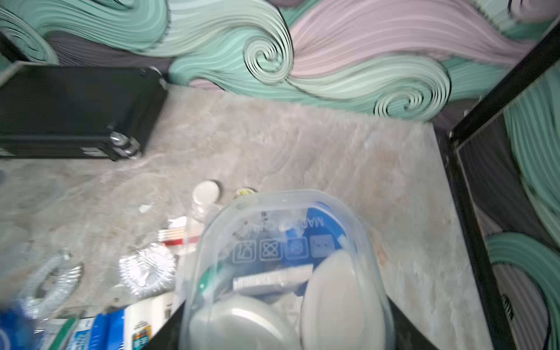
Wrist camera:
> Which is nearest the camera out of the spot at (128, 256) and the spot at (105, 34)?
the spot at (128, 256)
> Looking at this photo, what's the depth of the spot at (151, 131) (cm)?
42.8 centimetres
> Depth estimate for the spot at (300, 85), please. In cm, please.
47.3 centimetres
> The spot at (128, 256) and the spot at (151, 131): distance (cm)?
24.4 centimetres
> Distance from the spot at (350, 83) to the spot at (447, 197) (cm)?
29.9 centimetres
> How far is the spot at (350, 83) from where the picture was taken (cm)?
44.8 centimetres
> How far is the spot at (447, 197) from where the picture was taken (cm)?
38.9 centimetres
